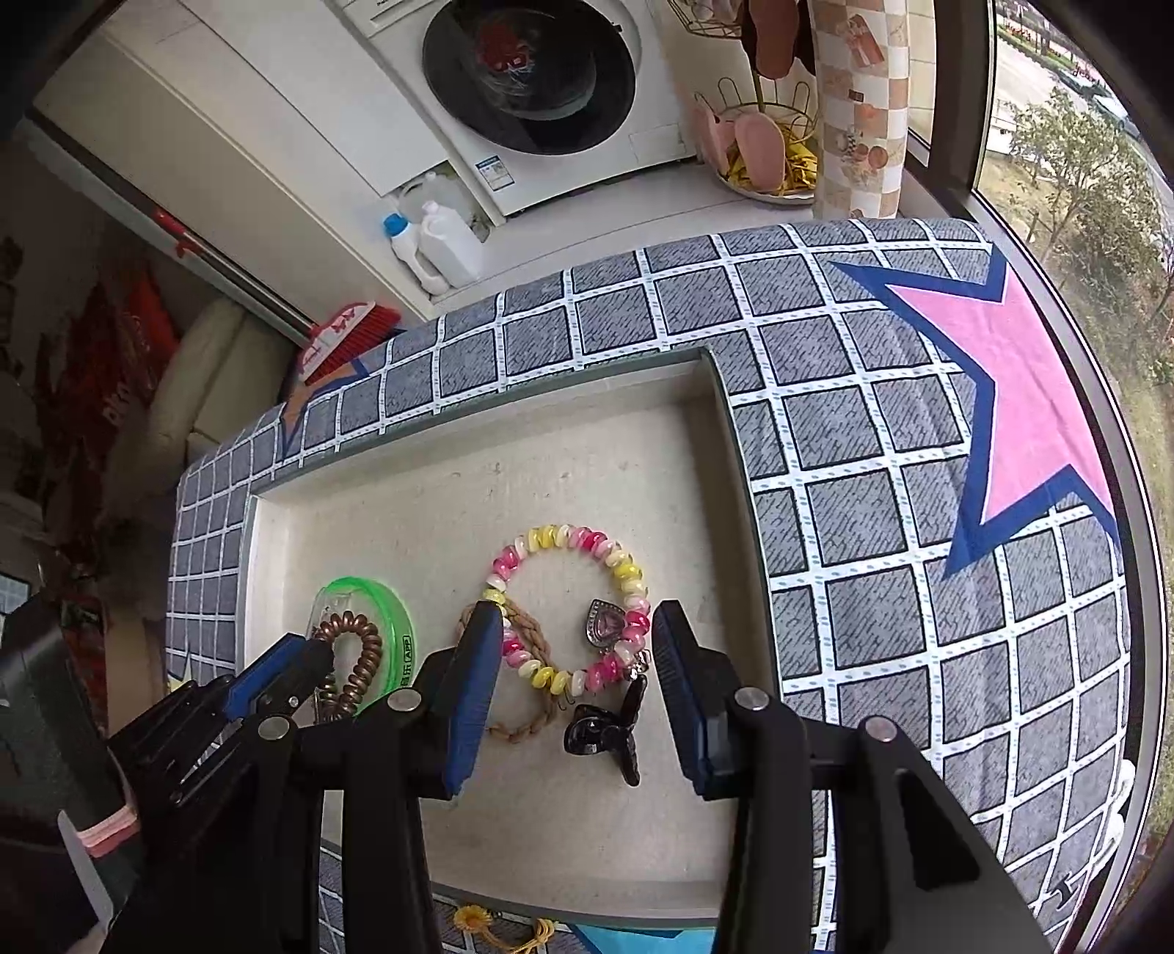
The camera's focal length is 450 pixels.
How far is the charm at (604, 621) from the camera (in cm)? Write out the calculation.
True size ≈ 1.9 cm
Edges: (596, 649), (610, 602)
Size in pixels = √((610 - 596)² + (649 - 602)²) = 49 px
Depth = focal length · true size / size in pixels = 450 · 1.9 / 49 = 17.4 cm
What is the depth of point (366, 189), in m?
0.925
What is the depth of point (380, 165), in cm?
88.7
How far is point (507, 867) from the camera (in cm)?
15.3
